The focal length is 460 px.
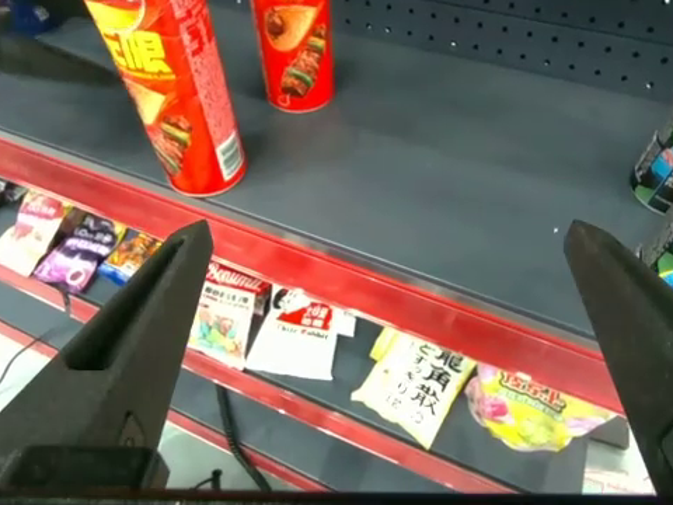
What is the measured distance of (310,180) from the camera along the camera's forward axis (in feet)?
1.297

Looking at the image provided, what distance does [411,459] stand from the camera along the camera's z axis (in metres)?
0.676

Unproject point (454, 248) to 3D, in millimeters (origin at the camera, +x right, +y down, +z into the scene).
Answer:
(88, -2, 345)

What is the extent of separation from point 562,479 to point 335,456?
54.0 cm

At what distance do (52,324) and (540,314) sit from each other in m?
1.323

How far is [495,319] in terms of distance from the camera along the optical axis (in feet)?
1.025

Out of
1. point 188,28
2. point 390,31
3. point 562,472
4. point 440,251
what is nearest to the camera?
point 188,28

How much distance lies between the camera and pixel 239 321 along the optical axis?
759 millimetres

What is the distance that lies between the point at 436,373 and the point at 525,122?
0.402 metres

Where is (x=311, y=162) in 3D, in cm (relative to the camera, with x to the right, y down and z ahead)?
(-2.2, -7.9, 41.1)

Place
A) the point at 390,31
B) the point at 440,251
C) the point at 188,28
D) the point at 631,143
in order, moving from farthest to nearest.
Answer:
the point at 390,31 → the point at 631,143 → the point at 440,251 → the point at 188,28

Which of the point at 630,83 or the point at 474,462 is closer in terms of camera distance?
the point at 630,83

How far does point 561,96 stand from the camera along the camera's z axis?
0.460 m

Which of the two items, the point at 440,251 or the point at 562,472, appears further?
the point at 562,472

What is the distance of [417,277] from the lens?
0.329 meters

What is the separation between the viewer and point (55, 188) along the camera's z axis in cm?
44.1

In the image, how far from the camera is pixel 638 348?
93 millimetres

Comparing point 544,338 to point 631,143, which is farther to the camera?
point 631,143

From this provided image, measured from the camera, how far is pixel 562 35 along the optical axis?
0.447m

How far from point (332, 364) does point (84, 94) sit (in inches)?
19.33

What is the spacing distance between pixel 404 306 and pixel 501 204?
0.119 meters

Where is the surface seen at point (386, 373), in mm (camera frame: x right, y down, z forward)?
(74, 184, 697)

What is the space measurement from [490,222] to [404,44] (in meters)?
0.273
